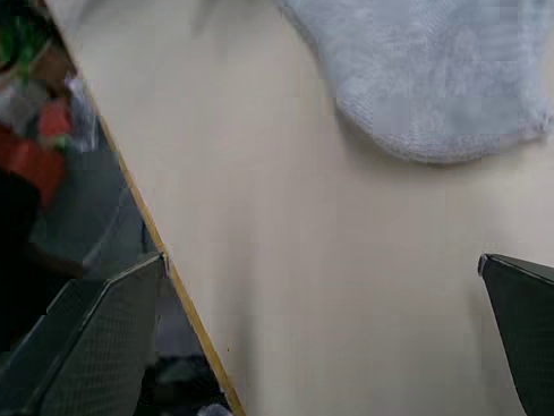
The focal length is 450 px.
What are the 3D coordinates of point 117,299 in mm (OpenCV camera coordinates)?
(-28, 16, 77)

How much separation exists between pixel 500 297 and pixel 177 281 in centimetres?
12.2

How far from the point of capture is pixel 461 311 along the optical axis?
11.4 cm

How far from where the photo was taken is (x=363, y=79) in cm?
15.5

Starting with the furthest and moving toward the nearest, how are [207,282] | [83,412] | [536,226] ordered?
[207,282], [536,226], [83,412]

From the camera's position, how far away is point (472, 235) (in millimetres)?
121

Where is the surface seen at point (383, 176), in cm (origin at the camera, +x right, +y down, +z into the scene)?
(3.5, -1.0, 14.4)

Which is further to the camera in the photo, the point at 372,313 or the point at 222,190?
the point at 222,190

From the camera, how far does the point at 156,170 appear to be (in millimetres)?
214

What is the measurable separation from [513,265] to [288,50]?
0.149 m

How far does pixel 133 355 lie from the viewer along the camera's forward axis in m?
0.083

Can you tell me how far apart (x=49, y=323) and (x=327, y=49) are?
0.143 m

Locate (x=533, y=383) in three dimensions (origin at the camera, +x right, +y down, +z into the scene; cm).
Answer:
(4.8, 3.3, 7.8)

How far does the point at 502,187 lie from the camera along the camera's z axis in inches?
4.75

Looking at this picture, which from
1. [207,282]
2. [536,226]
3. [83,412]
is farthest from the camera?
[207,282]

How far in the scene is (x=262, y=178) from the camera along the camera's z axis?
0.179 meters

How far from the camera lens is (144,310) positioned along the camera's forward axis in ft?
0.300

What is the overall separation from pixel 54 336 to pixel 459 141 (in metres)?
0.114

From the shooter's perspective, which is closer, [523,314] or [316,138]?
[523,314]

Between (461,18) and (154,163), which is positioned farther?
(154,163)

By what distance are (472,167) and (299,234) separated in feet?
0.204

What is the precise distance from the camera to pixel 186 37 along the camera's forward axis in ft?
0.830
